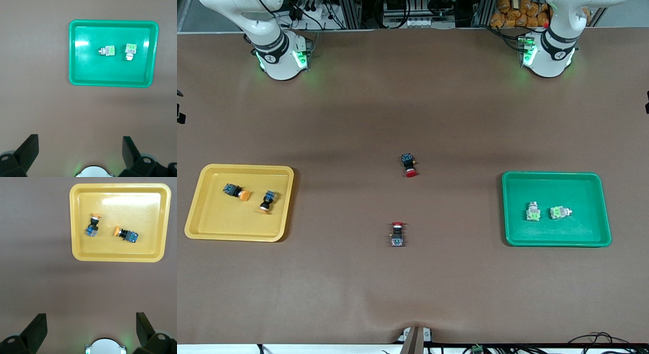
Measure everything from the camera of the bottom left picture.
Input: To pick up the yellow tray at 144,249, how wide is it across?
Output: Approximately 13 inches.
